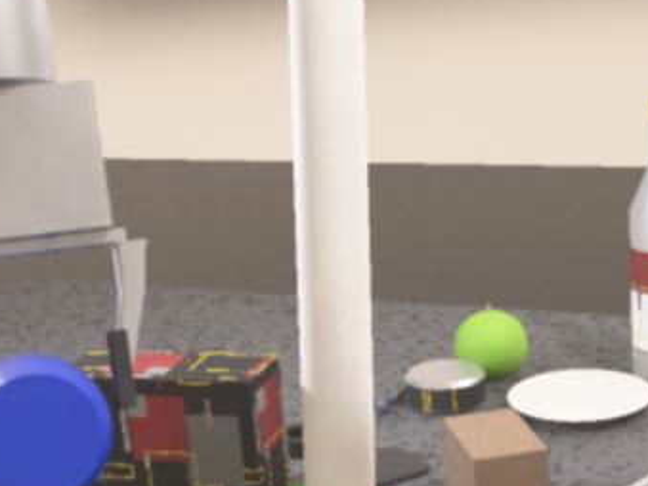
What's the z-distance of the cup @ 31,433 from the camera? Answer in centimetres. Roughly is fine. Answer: roughly 59 centimetres
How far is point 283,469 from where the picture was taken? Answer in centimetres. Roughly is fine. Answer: roughly 106 centimetres
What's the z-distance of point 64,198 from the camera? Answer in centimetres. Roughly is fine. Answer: roughly 62 centimetres
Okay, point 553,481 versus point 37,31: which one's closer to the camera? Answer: point 37,31
